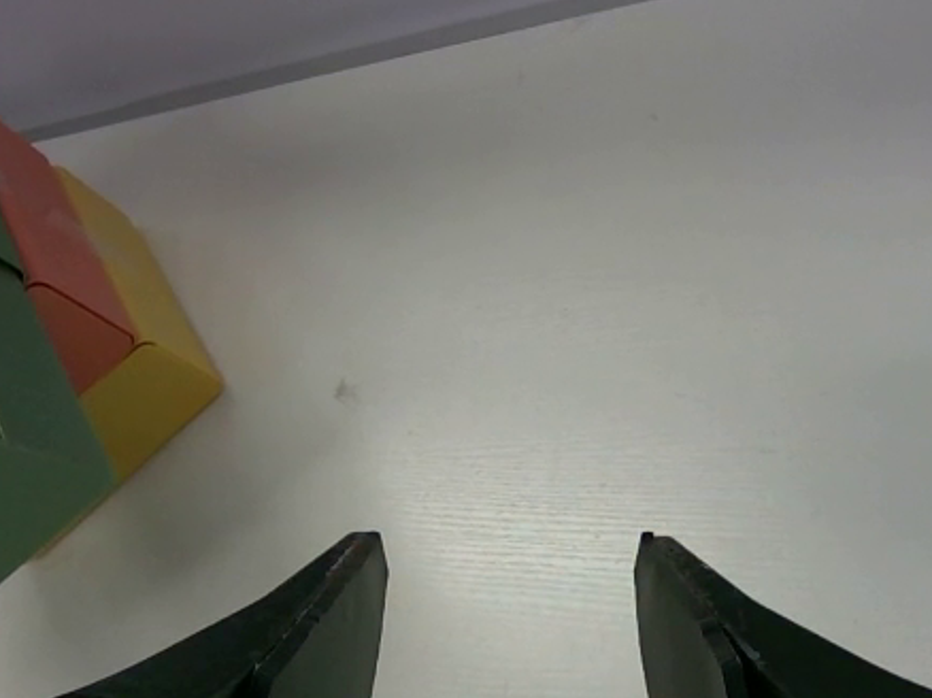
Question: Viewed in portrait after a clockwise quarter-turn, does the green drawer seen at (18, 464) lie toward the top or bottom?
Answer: Top.

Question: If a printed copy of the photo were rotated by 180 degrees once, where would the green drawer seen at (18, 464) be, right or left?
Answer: Right.

